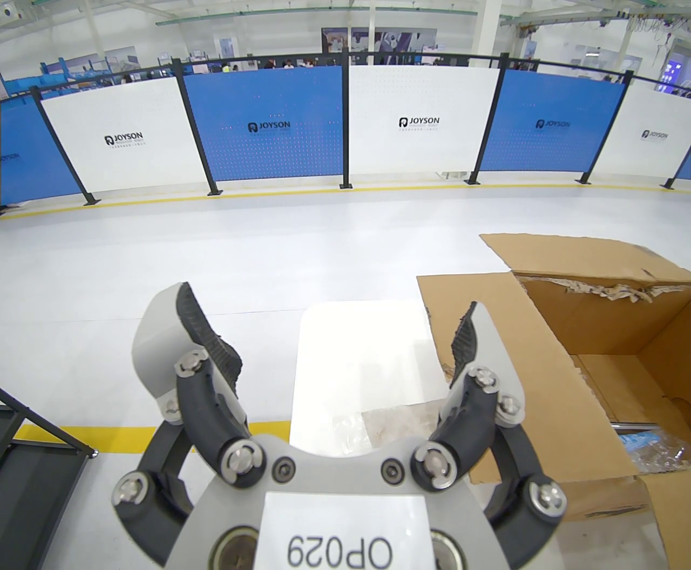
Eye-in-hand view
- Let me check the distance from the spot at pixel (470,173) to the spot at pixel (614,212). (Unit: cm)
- 148 cm
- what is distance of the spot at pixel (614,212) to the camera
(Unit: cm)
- 240 cm
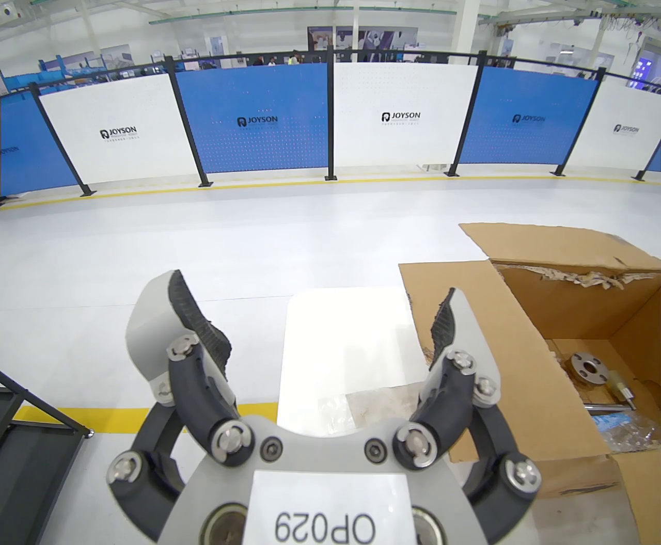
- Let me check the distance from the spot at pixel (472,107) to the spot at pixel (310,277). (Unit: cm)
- 259 cm
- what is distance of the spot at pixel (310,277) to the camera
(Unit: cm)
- 152 cm
